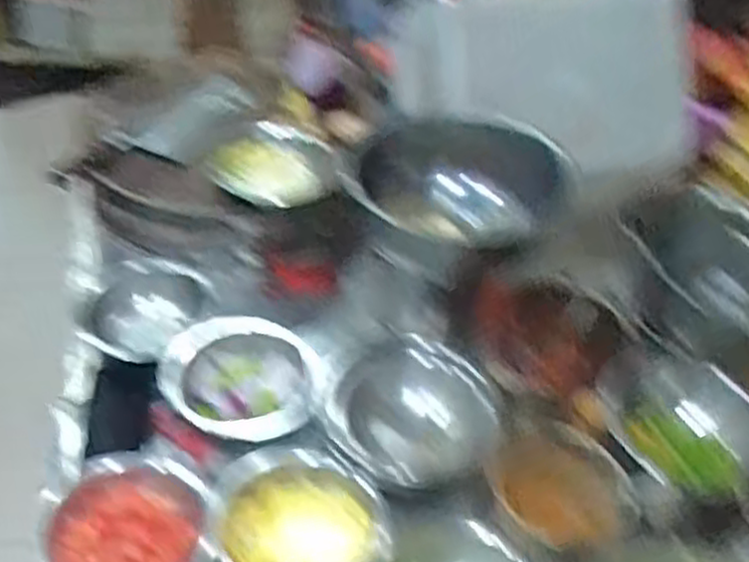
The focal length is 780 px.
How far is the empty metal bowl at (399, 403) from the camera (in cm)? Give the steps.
Edges: (320, 417), (500, 416)
True size ≈ 18.4 cm
Size in pixels = √((500 − 320)² + (417 − 416)²) = 180 px
Depth = focal length × true size / size in pixels = 780 × 18.4 / 180 = 79.7 cm
